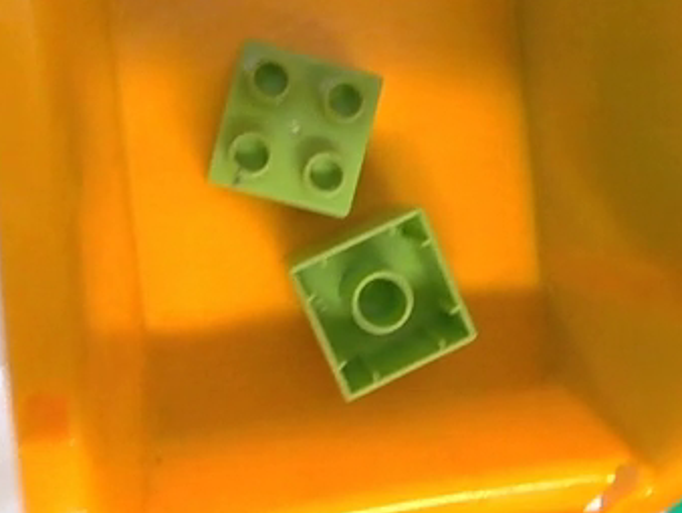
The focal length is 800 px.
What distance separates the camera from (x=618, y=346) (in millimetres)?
168

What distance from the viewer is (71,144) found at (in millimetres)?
122

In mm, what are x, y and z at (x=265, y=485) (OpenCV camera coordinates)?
(-15, 45, 158)

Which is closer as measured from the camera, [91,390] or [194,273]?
[91,390]

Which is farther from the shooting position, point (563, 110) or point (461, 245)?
point (461, 245)

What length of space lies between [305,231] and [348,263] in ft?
0.060

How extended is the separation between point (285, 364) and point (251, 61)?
0.072 m

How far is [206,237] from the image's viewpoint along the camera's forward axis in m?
0.187

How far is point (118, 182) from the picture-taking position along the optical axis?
0.165 meters

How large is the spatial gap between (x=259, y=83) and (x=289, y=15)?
0.028 meters

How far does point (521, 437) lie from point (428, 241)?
44 mm

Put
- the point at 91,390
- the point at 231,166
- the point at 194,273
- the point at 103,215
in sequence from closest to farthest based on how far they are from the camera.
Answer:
the point at 91,390, the point at 103,215, the point at 231,166, the point at 194,273

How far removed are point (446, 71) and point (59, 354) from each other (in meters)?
0.119

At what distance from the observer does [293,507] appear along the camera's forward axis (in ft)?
0.503

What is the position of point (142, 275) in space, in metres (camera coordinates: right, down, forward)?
(-0.046, 0.004, 0.185)

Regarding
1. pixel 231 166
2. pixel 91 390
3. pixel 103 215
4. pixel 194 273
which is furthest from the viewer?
pixel 194 273

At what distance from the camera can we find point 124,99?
0.591ft

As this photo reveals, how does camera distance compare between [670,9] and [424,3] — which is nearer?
[670,9]

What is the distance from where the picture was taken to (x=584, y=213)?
176 mm

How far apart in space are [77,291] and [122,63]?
8.0 centimetres

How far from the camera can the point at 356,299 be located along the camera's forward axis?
0.172 m

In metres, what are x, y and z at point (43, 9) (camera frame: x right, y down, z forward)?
(-0.042, -0.035, 0.109)

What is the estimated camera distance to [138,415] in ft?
0.550
